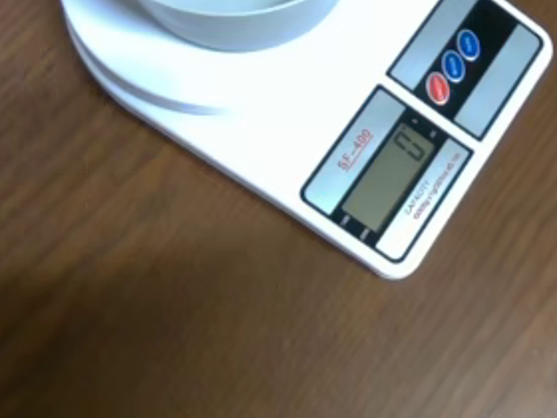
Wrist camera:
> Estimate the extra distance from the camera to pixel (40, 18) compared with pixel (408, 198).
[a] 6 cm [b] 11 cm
a
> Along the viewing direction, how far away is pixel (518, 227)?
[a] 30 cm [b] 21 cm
a
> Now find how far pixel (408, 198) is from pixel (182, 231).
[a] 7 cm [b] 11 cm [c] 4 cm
b
